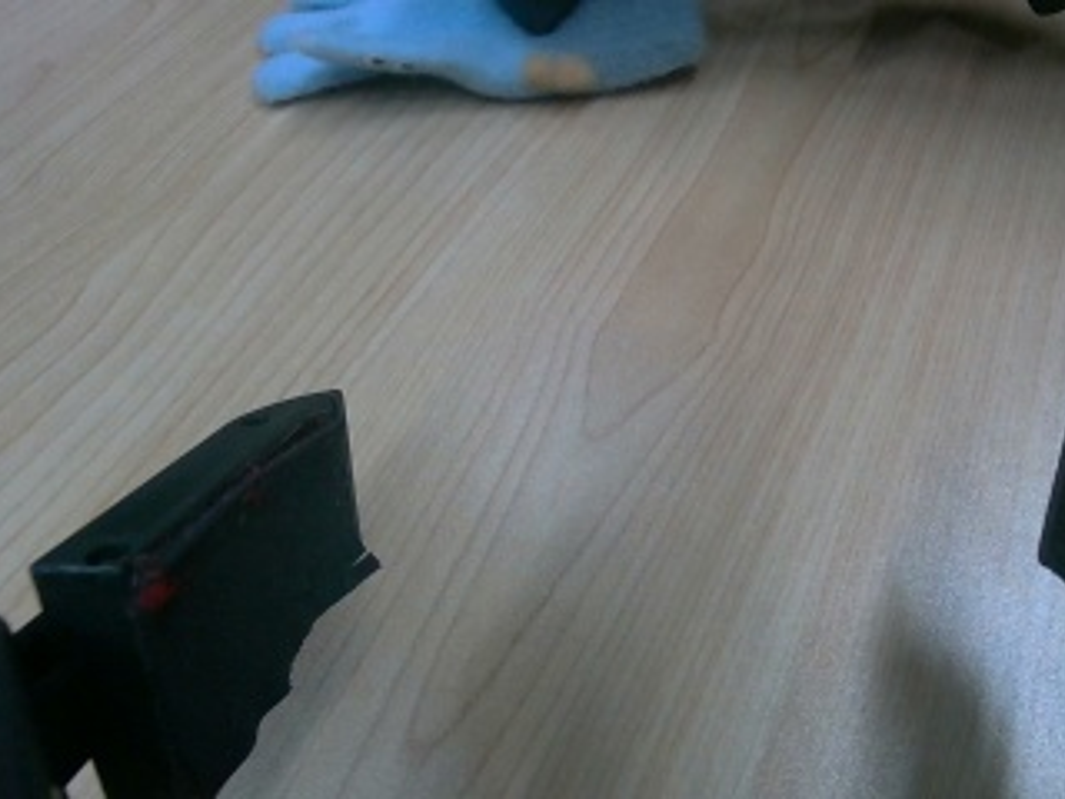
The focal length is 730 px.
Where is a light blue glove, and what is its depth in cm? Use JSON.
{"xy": [341, 41], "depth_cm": 18.8}
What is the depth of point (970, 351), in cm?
14.0
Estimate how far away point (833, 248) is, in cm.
15.8
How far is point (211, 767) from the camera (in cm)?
6.5
